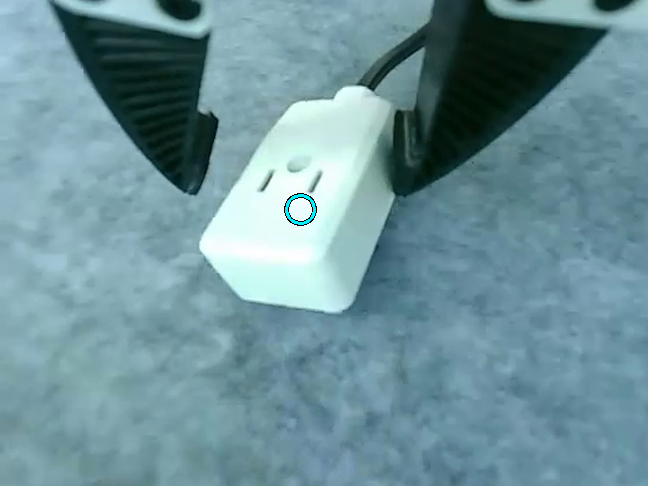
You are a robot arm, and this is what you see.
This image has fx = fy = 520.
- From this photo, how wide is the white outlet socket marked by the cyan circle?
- 1.3 in
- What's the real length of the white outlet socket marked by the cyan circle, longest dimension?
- 2.1 in
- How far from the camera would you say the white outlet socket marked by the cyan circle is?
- 4.0 in
